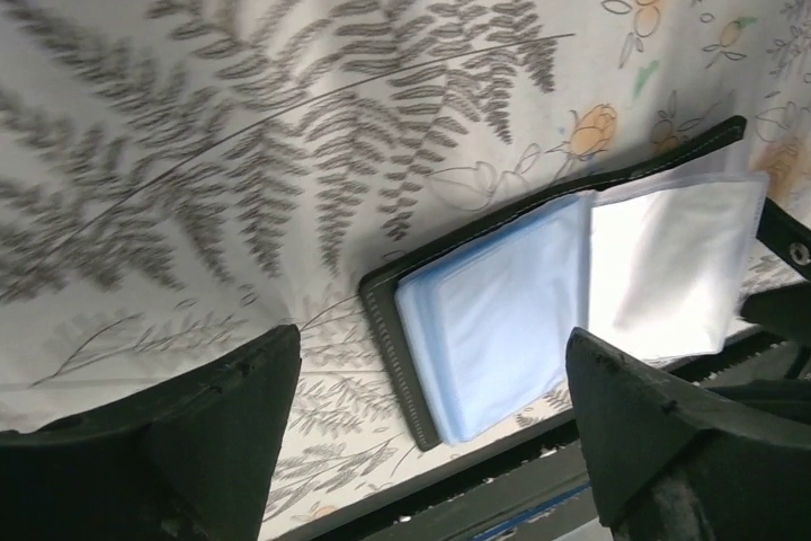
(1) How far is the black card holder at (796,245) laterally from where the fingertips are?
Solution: Estimate: 14.5 cm to the right.
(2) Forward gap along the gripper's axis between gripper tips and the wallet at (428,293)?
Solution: Looks like 1.1 cm.
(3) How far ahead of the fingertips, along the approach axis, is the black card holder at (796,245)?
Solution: I'd say 4.9 cm.
